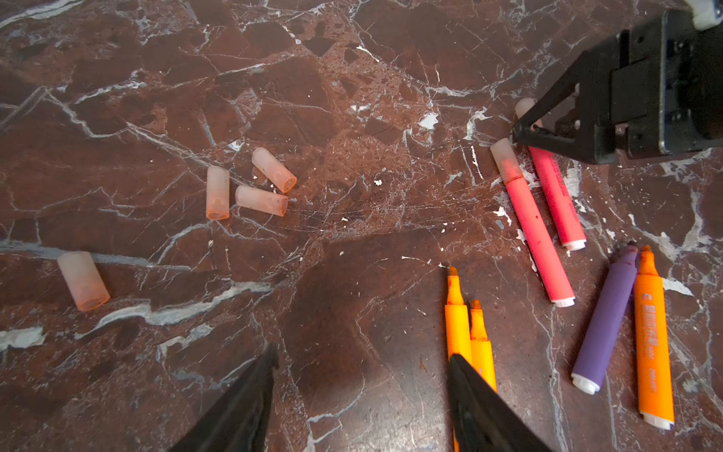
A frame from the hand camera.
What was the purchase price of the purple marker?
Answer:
The price of the purple marker cannot be determined from the photo.
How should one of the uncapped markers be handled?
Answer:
It should be grasped by its barrel, keeping the tip from touching other surfaces.
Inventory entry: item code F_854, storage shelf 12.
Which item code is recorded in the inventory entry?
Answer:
The recorded item code is F_854.
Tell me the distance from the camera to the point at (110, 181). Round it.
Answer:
20 cm
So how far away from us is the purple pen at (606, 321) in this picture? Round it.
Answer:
19 cm
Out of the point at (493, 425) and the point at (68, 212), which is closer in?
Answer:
The point at (493, 425)
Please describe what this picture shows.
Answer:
The picture shows several brightly coloured markers and a few translucent peach caps scattered on a dark reddish-brown, white-veined marble-like surface, with black gripper parts visible at the edges.
